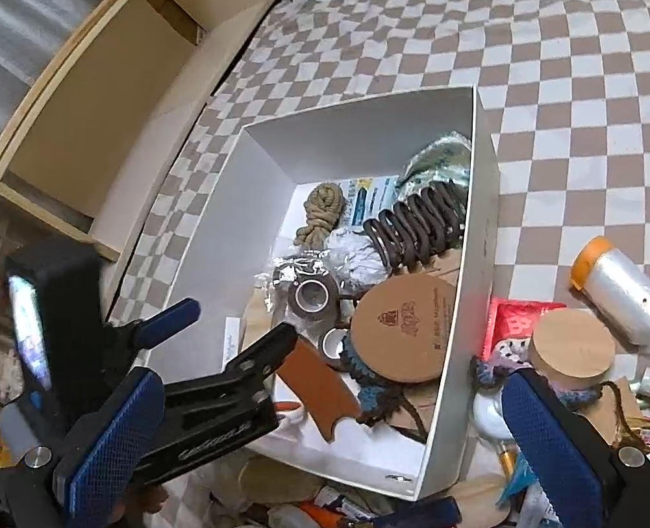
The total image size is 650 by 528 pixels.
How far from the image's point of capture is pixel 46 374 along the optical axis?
119mm

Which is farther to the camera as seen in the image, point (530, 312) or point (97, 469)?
point (530, 312)

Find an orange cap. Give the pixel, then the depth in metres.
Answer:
[584, 264], 0.255 metres

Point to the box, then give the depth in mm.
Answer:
(364, 113), 361 mm

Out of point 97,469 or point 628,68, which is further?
point 628,68

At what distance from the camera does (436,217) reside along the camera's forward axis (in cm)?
34.1

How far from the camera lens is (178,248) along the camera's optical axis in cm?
56.7

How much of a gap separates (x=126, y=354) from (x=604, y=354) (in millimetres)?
318

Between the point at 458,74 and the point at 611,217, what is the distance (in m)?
0.273

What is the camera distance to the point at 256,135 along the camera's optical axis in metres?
0.435

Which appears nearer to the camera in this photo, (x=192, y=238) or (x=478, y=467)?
(x=478, y=467)

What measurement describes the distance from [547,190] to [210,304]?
0.350 m

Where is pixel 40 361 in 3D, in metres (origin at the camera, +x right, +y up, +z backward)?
(-0.108, -0.037, -0.121)

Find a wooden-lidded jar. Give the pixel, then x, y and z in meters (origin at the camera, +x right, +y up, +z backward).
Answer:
[575, 349], at (0.174, -0.060, -0.236)

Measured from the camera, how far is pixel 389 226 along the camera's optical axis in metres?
0.353

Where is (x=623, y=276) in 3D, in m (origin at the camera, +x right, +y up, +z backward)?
(0.213, -0.010, -0.229)

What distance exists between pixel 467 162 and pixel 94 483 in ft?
1.200

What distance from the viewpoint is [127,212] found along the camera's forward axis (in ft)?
2.213

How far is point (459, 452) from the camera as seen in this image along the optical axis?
0.828 feet

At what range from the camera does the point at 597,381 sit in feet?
0.723
